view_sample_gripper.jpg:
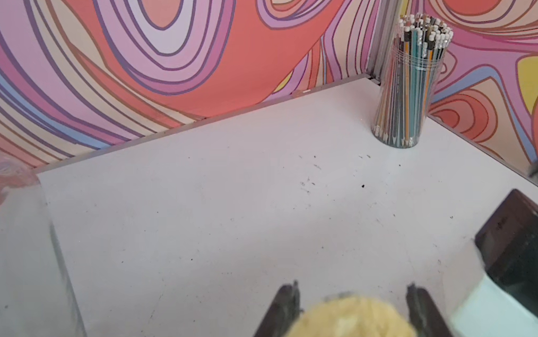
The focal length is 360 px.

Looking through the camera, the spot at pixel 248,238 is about 16.6 in away.
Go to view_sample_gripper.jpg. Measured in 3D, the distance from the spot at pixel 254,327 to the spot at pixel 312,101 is 15.3 in.
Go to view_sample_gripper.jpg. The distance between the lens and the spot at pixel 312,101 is 25.3 in.
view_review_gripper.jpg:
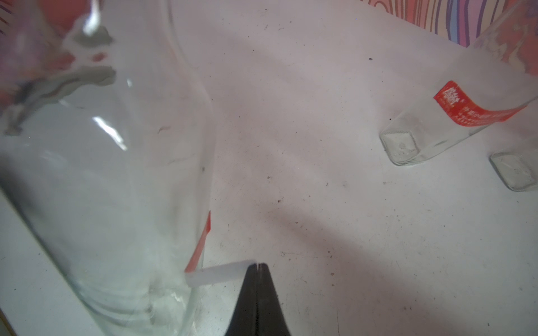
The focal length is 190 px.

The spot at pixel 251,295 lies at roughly 2.9 in from the camera.
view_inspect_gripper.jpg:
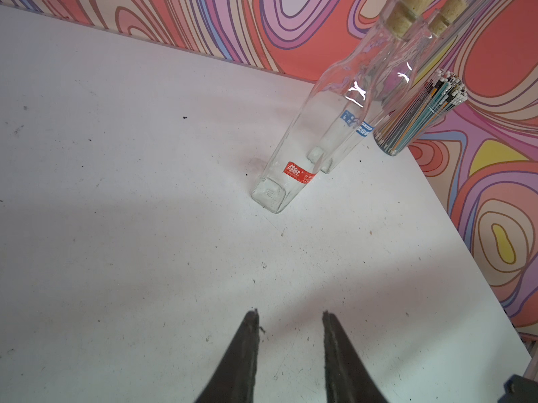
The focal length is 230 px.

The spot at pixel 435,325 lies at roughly 14.4 in from the camera.
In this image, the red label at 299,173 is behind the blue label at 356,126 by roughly 2.1 in.
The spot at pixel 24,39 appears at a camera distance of 12.4 in.
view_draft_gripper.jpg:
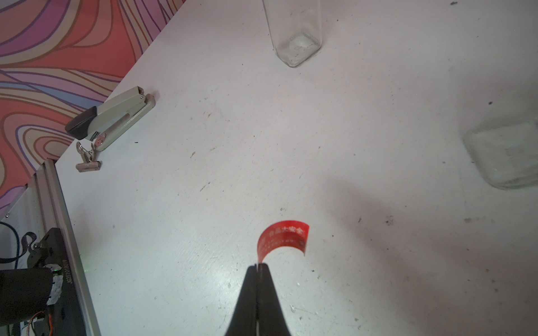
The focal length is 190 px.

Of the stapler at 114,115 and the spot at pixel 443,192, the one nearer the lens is the spot at pixel 443,192.
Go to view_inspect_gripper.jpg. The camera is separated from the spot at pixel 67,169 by 10.4 in.
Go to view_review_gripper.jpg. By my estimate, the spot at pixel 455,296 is 7.8 in from the camera.
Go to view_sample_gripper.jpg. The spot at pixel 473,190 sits 19.1 in from the camera.
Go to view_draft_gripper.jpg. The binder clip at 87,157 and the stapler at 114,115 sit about 4.0 in from each other.
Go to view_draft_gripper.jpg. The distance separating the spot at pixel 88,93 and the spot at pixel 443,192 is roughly 26.0 in.
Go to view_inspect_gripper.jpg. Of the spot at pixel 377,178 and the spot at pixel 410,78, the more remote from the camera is the spot at pixel 377,178.
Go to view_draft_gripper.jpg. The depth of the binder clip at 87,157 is 14.3 in.
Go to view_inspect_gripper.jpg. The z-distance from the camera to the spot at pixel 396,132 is 20.4 in.
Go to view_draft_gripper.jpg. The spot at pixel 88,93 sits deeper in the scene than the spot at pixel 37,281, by 7.6 in.
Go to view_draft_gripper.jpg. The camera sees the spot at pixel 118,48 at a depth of 17.7 in.
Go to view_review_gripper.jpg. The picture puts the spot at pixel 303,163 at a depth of 9.9 in.
